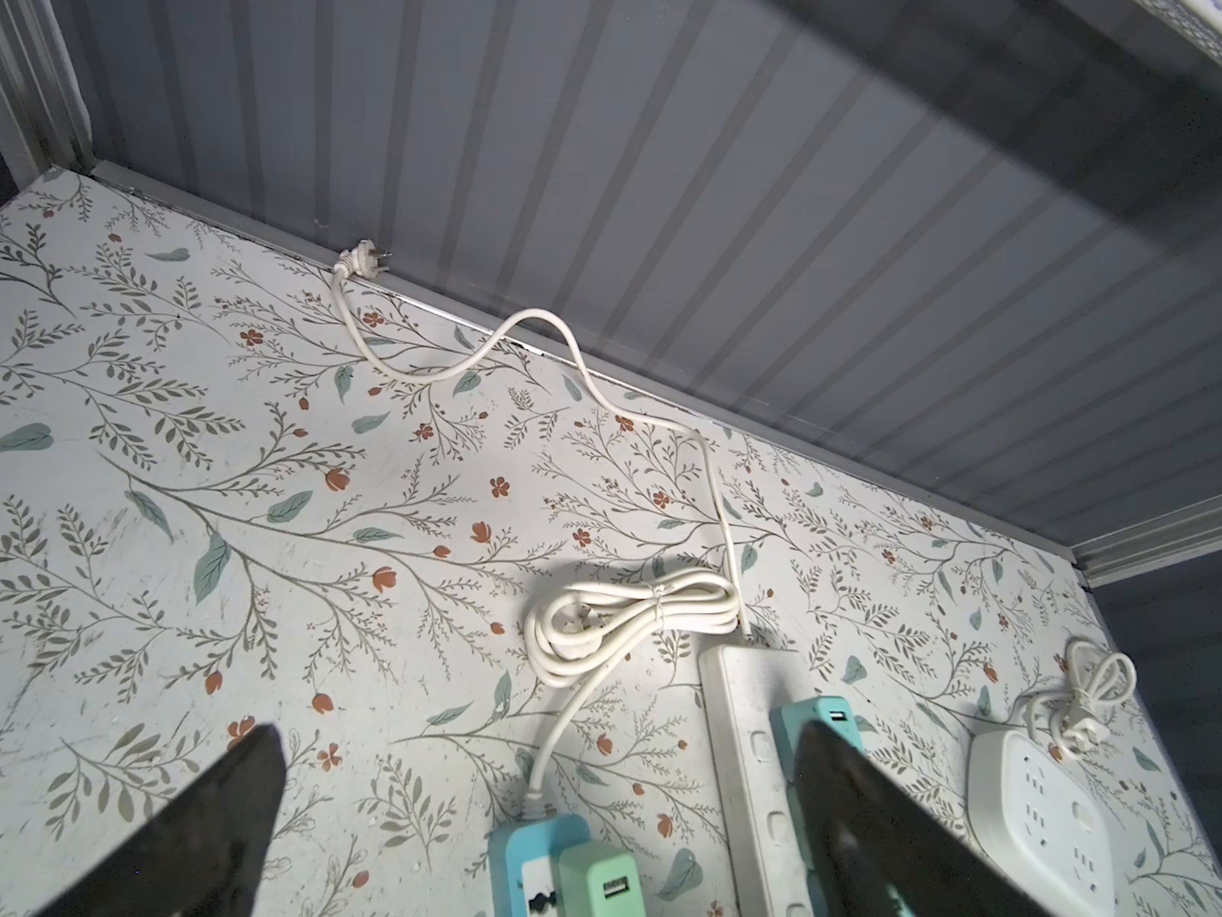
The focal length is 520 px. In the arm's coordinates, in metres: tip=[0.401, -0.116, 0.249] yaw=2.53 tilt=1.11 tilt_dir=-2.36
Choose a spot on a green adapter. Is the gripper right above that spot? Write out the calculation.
Green adapter: pixel (596, 867)
Going straight down, the gripper lands at: (385, 819)
Offset right in the image ~ 0.086 m
Offset up in the image ~ -0.019 m
Image right, in the arm's axes = (cos(yaw), sin(yaw)) = (cos(2.53), sin(2.53)) = (-0.819, 0.574)
Image up, in the arm's axes = (-sin(yaw), cos(yaw)) = (-0.574, -0.819)
Move = offset right * image right + offset up * image up = 0.086 * (-0.819, 0.574) + (-0.019) * (-0.574, -0.819) = (-0.060, 0.065) m
Goal = tip + move = (0.401, -0.116) + (-0.060, 0.065) = (0.341, -0.051) m
Length of the move = sqrt((-0.060)**2 + 0.065**2) = 0.088 m
Lined up (within 0.02 m)? 0.088 >= 0.02, so no
